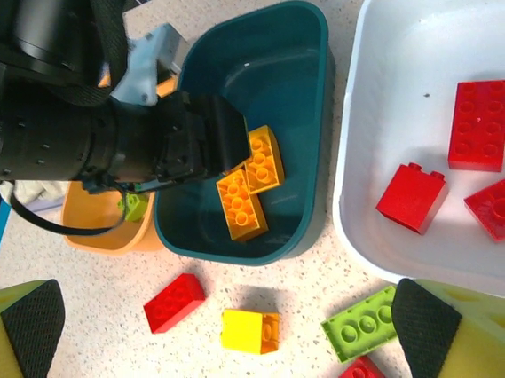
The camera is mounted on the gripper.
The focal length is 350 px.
Tell me whether the glossy red oblong plastic brick @ (x=182, y=295) is left or right of the white tray @ (x=430, y=32) in the image. Answer: left
The glossy red oblong plastic brick @ (x=182, y=295) is the goal: which vertical direction on screen gets the white tray @ (x=430, y=32) there? Answer: down
